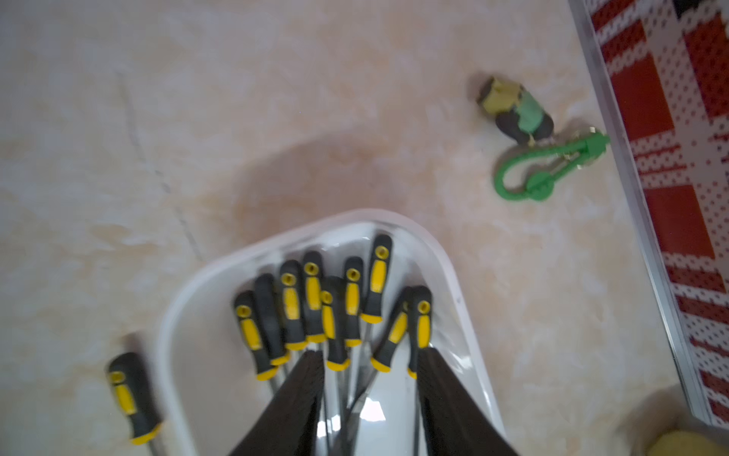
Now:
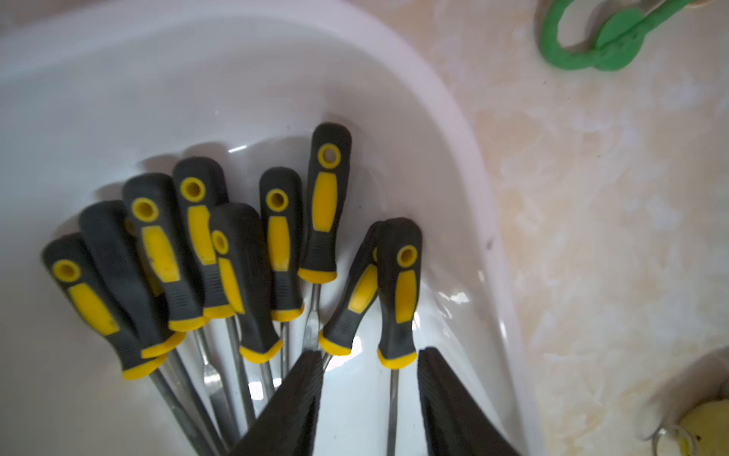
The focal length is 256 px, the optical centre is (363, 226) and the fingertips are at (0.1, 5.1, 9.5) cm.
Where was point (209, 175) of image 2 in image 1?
[320, 263]
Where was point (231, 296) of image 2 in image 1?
[327, 328]
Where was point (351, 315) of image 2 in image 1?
[390, 344]
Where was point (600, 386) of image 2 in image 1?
[572, 414]
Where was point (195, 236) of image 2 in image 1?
[309, 294]
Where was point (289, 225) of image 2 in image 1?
[359, 288]
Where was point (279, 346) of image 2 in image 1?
[348, 362]
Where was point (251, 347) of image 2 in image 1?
[333, 360]
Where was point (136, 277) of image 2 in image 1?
[275, 316]
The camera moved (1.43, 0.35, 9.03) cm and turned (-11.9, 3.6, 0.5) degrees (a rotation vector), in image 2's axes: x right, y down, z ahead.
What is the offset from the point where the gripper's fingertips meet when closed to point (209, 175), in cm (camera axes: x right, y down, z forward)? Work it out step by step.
Match in image 1: (320, 263)
Lens distortion: small
Corrected for the turn = (320, 263) rotated by (11.9, -3.6, -0.5) degrees = (304, 210)
Parallax in x = 304 - 209 = 95 px
Pixels from centre = 304 - 363 = -59 px
Depth = (focal length * move right - pixels from centre * move ahead) / parallax = (256 * 1.43 - (-59) * 9.03) / 95 = (366.08 - (-532.77)) / 95 = 898.85 / 95 = 9.5 cm
Right of the camera ≈ -5.7 cm
Down from the camera ≈ -1.7 cm
From the fingertips = (right, down, depth) - fingertips = (-5.7, -1.7, 9.5) - (0.1, 5.1, 9.5) = (-5.8, -6.8, 0.0) cm
Between the fingers? no
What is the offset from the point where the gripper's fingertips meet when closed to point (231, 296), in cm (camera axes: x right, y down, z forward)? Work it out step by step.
Match in image 1: (327, 328)
Lens distortion: small
Corrected for the turn = (327, 328) rotated by (11.9, -3.6, -0.5) degrees = (314, 271)
Parallax in x = 314 - 231 = 83 px
Pixels from centre = 314 - 363 = -49 px
Depth = (focal length * move right - pixels from centre * move ahead) / parallax = (256 * 1.43 - (-49) * 9.03) / 83 = (366.08 - (-442.47)) / 83 = 808.55 / 83 = 9.7 cm
Right of the camera ≈ -5.0 cm
Down from the camera ≈ 2.5 cm
From the fingertips = (right, down, depth) - fingertips = (-5.0, 2.5, 9.7) - (0.1, 5.1, 9.5) = (-5.1, -2.6, 0.2) cm
Between the fingers? no
